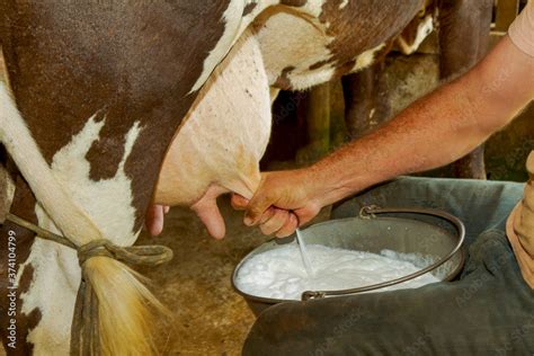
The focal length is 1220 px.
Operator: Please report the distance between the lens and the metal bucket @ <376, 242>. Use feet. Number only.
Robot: 5.1
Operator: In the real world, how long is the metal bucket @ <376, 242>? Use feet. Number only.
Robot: 1.0
